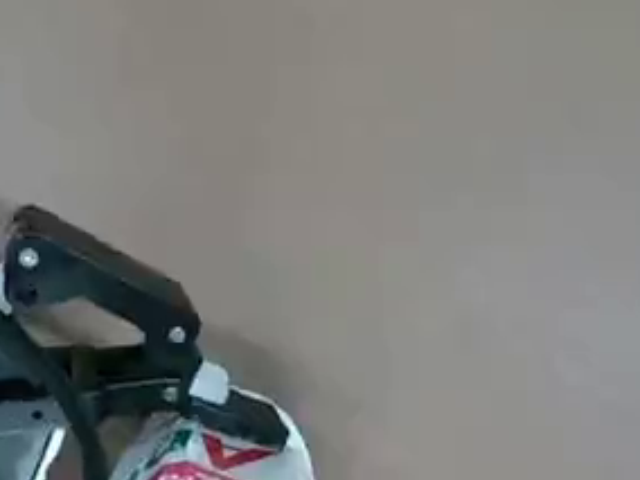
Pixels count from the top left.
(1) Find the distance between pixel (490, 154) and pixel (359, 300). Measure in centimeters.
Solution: 8.0 centimeters.
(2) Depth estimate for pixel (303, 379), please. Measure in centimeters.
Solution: 35.1 centimeters.
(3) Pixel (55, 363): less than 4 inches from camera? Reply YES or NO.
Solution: NO.
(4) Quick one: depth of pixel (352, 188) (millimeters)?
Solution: 363 millimeters.
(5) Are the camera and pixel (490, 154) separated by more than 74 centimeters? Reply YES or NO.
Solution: NO.
